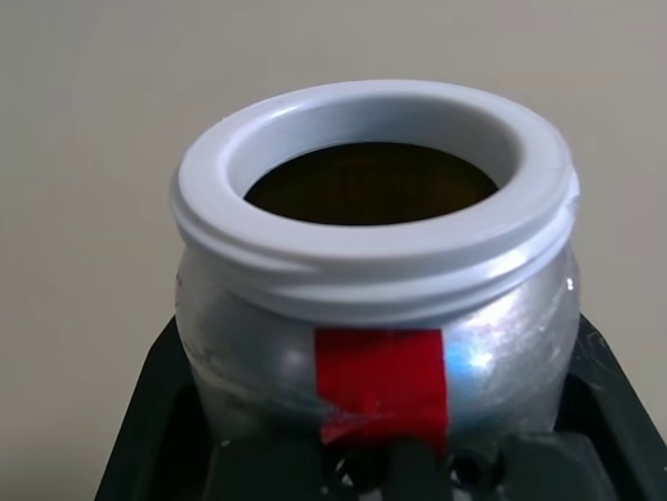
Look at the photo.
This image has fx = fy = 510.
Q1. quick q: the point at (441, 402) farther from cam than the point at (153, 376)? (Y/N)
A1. N

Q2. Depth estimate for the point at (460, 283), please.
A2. Approx. 2.5 in

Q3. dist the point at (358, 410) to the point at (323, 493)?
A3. Approx. 0.4 in

